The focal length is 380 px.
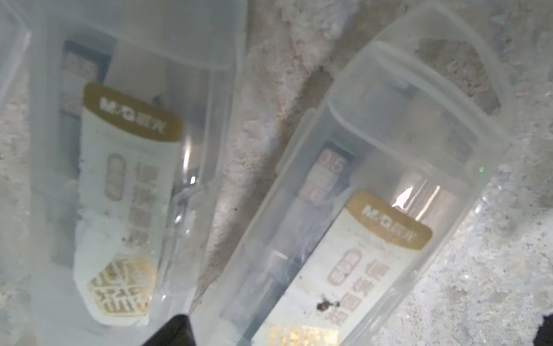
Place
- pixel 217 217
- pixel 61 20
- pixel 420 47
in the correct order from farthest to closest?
1. pixel 217 217
2. pixel 61 20
3. pixel 420 47

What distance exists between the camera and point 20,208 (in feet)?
0.468

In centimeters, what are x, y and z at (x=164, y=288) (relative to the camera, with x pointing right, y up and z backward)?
(-3.1, -3.1, -12.5)

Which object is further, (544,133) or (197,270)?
(197,270)

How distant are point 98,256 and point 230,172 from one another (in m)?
0.041

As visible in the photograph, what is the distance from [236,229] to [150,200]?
0.030 m

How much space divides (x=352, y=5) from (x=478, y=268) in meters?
0.084

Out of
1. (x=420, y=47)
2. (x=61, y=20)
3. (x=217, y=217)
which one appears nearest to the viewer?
(x=420, y=47)

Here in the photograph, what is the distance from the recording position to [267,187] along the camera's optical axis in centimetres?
11.6

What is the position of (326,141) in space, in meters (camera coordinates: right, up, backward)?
(0.014, 0.008, -0.103)

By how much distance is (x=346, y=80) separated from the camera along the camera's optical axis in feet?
0.305

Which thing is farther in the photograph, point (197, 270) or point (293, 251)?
point (197, 270)

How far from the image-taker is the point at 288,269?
10.9cm

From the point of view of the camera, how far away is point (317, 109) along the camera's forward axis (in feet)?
0.325

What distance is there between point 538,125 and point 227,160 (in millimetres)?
86

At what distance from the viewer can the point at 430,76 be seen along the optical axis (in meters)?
0.086

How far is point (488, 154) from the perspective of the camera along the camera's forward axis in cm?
9.1

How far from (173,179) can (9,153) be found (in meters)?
0.059

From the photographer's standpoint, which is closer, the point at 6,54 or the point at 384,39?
the point at 384,39

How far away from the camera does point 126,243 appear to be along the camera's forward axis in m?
0.115

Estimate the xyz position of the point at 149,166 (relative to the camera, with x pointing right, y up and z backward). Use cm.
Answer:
(-3.0, 0.2, -10.2)

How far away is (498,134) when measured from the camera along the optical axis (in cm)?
8.8

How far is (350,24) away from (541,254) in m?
0.086
